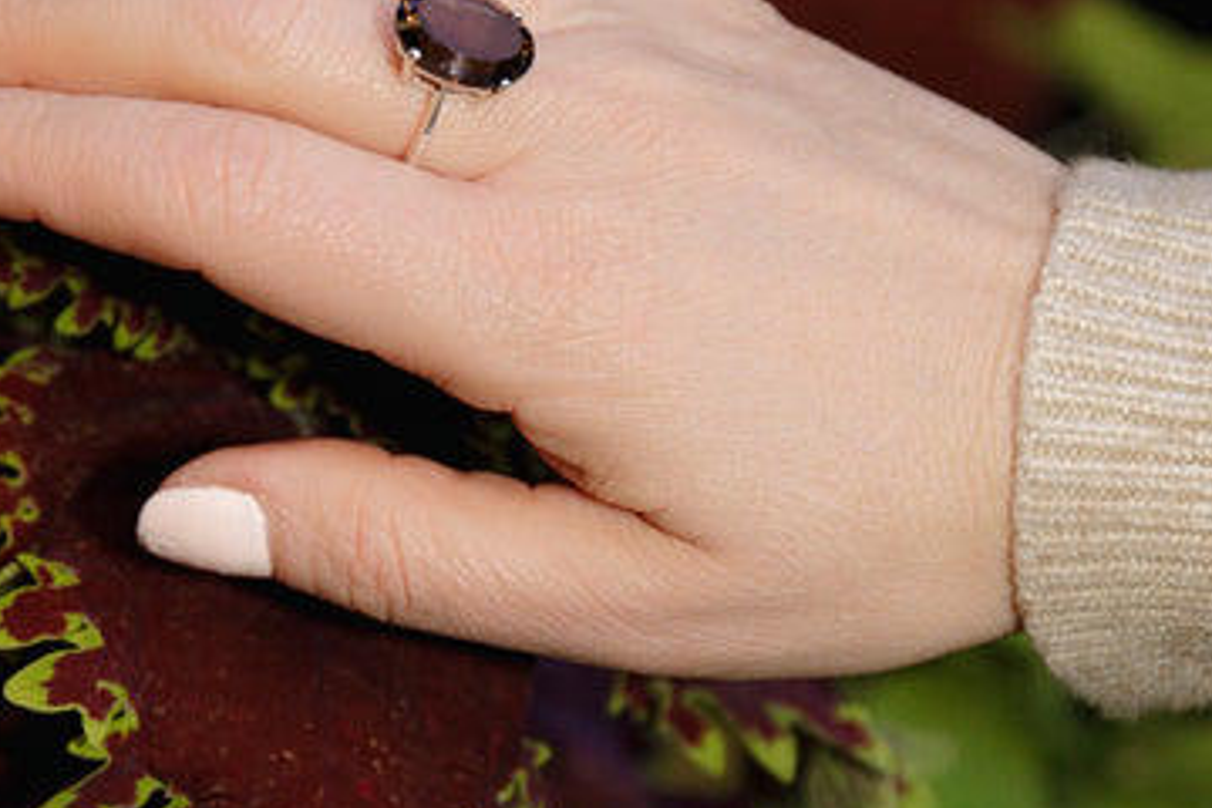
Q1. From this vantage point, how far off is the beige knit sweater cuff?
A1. 47.5 centimetres

